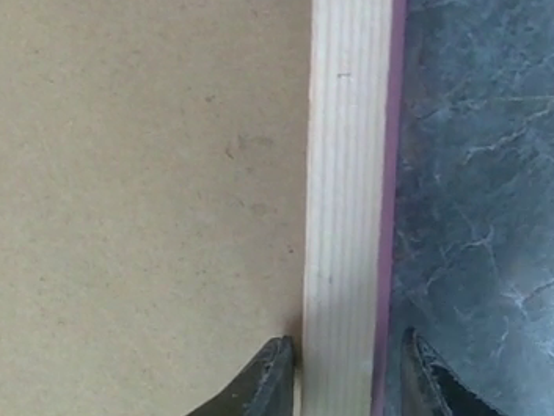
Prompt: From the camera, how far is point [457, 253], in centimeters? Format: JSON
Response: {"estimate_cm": 14.6}

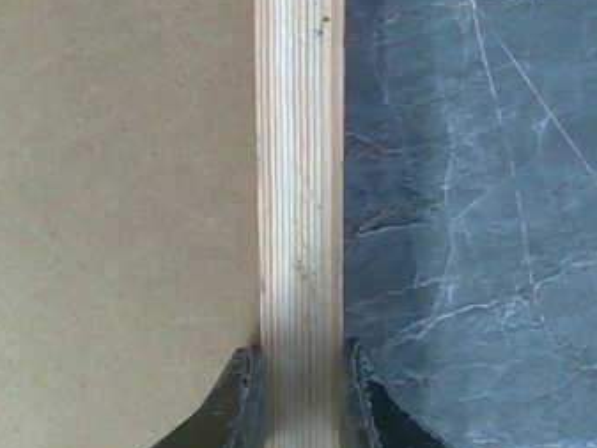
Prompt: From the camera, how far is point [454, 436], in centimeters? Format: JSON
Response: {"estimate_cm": 16.7}

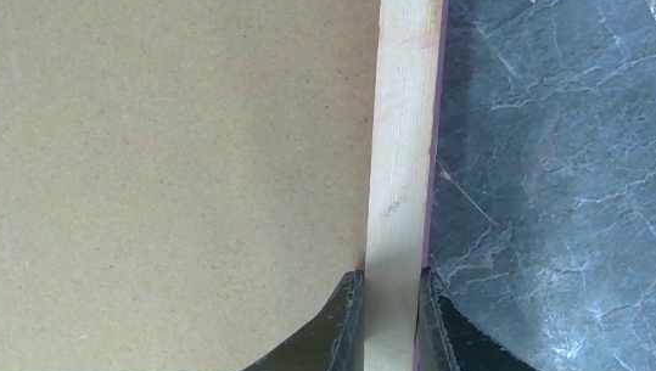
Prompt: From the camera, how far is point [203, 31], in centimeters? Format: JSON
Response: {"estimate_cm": 16.4}

